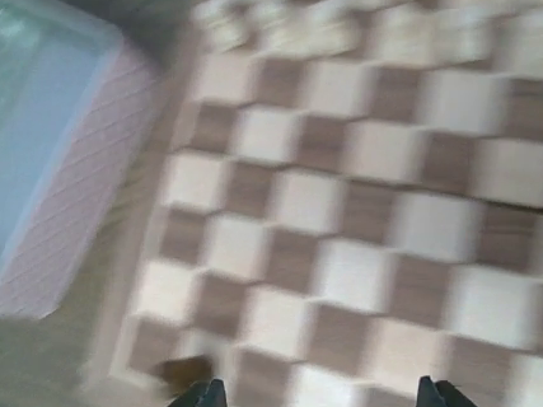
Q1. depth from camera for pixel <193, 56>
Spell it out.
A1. Twenty-nine centimetres

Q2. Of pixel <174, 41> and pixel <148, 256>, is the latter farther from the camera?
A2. No

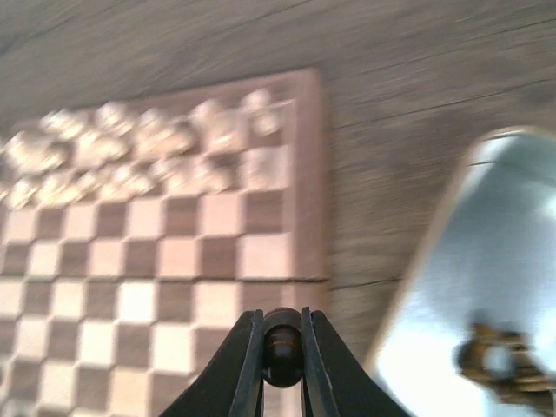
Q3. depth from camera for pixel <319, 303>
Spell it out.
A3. Twenty centimetres

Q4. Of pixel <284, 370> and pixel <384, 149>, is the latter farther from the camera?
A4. Yes

